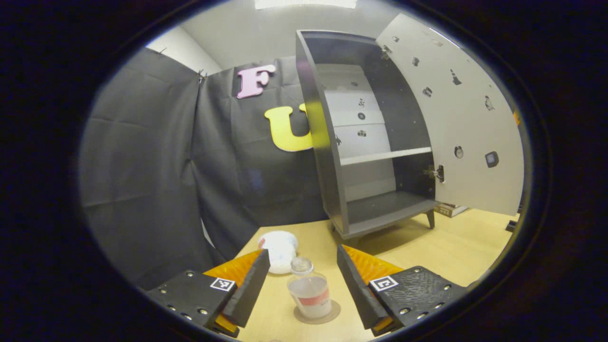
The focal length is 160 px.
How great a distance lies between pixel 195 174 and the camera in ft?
2.44

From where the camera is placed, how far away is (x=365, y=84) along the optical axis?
0.65 m

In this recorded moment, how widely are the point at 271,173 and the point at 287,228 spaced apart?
34.8cm

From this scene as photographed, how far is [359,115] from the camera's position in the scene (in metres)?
0.65

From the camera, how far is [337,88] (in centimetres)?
64.3

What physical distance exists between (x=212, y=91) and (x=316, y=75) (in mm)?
932

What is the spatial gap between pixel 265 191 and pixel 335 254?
1.729 feet

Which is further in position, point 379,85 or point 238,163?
point 238,163

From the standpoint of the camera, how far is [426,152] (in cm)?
41.2

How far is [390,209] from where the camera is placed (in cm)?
43.6

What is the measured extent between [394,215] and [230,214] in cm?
80.6

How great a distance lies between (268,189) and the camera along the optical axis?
811mm

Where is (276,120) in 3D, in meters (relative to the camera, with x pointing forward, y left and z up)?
(0.825, 0.155, 0.356)

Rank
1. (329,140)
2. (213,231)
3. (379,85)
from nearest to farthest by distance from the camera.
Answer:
(329,140)
(379,85)
(213,231)

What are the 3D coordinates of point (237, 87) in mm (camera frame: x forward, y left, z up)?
(833, 458, 693)

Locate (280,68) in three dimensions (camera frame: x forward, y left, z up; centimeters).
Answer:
(86.2, 16.3, 90.0)

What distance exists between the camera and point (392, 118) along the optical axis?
0.58 meters

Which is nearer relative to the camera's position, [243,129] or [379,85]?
[379,85]

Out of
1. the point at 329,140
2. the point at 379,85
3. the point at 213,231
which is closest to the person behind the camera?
the point at 329,140

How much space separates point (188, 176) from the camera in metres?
0.68

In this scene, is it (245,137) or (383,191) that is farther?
(245,137)

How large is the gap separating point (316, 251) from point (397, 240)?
0.30 meters

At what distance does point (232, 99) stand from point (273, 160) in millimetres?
582
